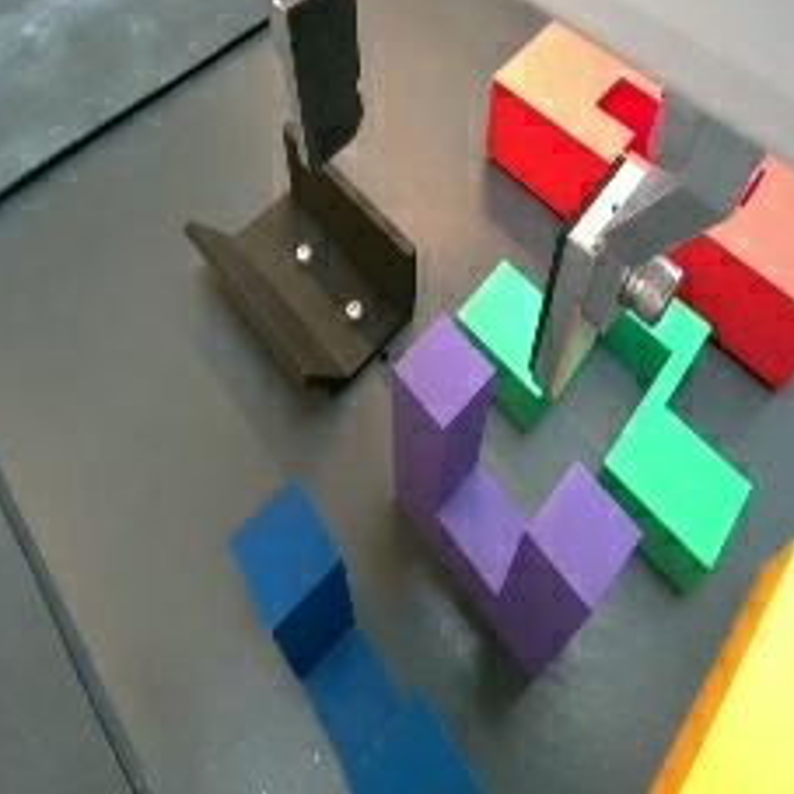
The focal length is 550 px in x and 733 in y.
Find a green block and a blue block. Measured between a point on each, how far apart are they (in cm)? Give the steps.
Green block: pixel (501, 316), depth ≈ 31.9 cm
Blue block: pixel (288, 557), depth ≈ 18.8 cm
Offset in the image plane ≈ 11.9 cm
Depth offset = 31.9 - 18.8 = 13.1 cm
Distance = √(offset in the image plane² + depth offset²) = √(11.9² + 13.1²) = 17.7 cm
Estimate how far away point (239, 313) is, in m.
0.359
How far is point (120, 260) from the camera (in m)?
0.378
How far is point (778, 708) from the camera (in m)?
0.225
